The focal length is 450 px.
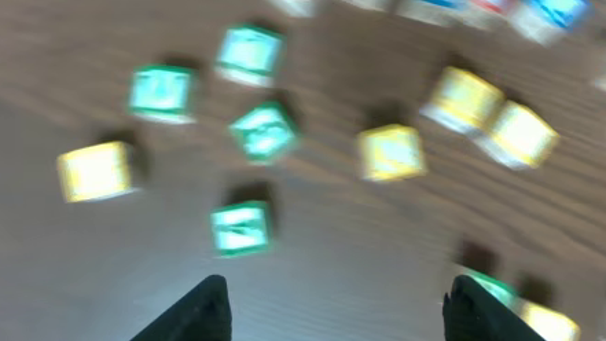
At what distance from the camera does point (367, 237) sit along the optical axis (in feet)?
1.01

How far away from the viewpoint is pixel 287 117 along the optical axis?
312mm

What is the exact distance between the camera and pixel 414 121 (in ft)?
1.03

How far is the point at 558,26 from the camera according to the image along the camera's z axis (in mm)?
290

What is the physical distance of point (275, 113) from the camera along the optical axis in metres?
0.28

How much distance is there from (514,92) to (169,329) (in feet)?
1.02

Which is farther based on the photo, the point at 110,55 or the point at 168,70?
the point at 110,55

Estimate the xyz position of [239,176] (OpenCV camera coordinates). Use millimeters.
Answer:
(-42, 4, 309)

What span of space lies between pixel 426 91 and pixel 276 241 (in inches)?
5.89

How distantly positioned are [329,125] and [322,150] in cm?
1.8

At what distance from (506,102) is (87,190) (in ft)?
0.94

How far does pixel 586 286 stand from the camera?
30.8 cm

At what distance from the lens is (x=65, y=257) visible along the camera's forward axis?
304 millimetres

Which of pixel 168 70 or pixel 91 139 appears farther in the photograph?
pixel 91 139

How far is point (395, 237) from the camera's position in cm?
30.8

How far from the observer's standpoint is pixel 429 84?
0.32 metres

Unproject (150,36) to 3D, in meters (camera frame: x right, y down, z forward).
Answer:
(-0.106, -0.094, 0.315)

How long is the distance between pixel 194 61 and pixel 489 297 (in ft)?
0.91

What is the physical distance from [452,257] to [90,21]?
0.30 m

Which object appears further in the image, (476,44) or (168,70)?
(476,44)

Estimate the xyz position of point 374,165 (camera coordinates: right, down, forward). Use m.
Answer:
(0.046, -0.003, 0.281)
